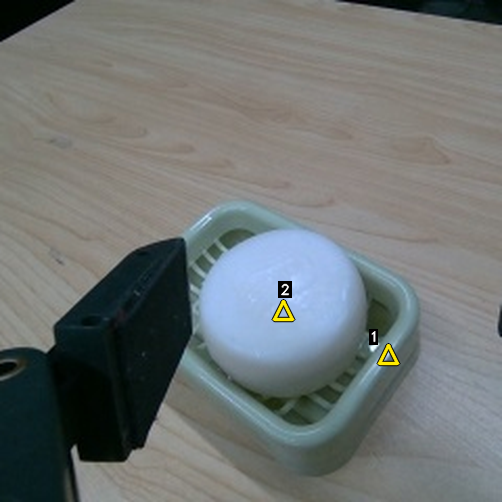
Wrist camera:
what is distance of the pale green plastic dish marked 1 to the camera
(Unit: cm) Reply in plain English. Seen from the camera, the pale green plastic dish marked 1 lies at a depth of 17.2 cm.
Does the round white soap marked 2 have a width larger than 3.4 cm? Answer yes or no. Yes.
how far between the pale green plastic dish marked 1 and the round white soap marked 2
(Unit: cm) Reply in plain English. The estimated distance from the round white soap marked 2 to the pale green plastic dish marked 1 is 4.3 cm.
